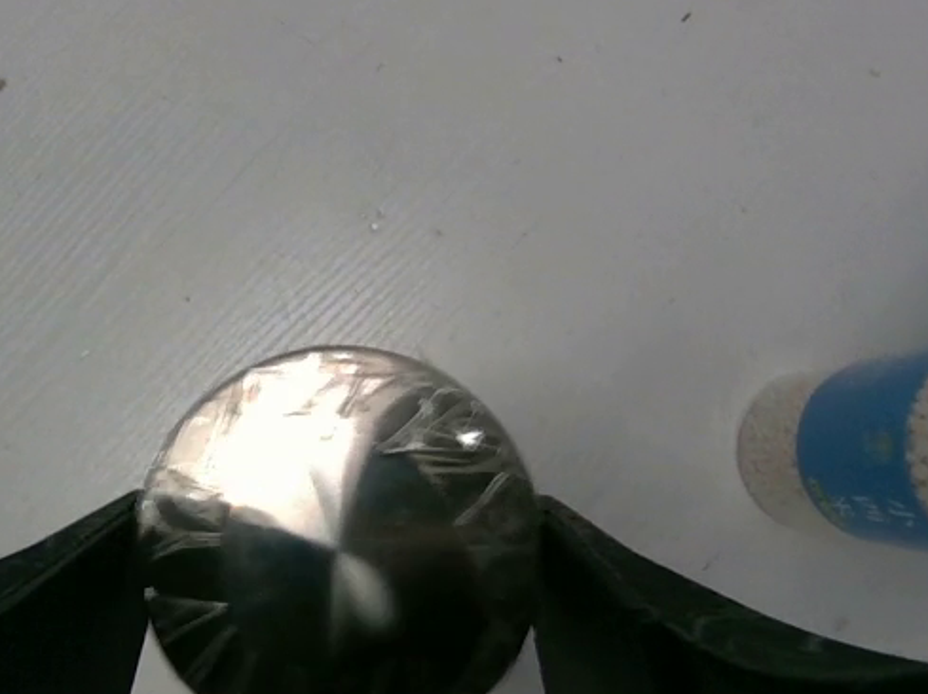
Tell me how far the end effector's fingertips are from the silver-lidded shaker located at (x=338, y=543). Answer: 29 mm
